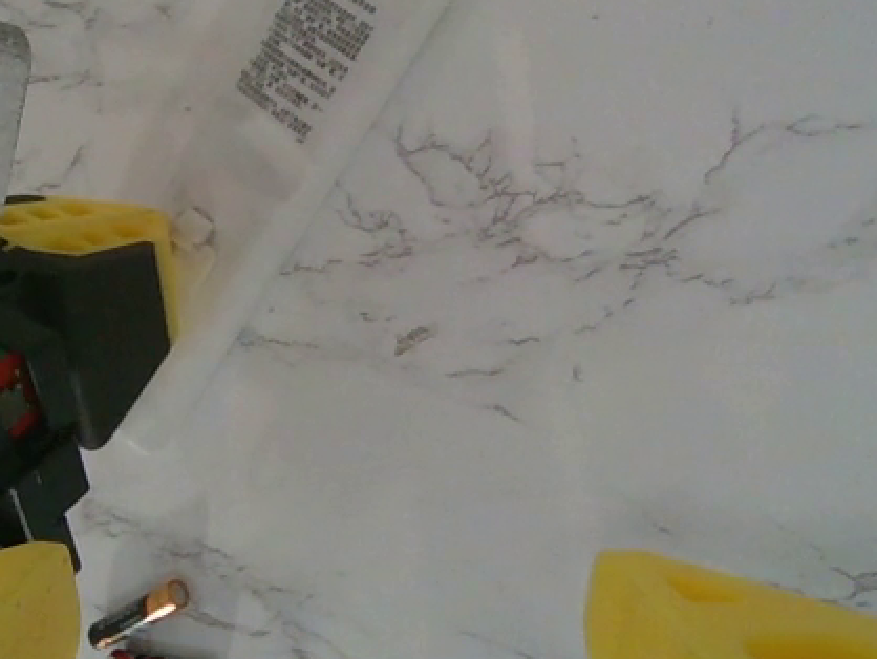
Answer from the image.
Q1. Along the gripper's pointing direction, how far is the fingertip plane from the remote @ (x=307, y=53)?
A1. around 179 mm

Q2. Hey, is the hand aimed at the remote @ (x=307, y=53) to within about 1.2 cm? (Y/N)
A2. N

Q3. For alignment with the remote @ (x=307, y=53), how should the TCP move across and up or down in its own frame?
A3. left 8 mm and up 28 mm

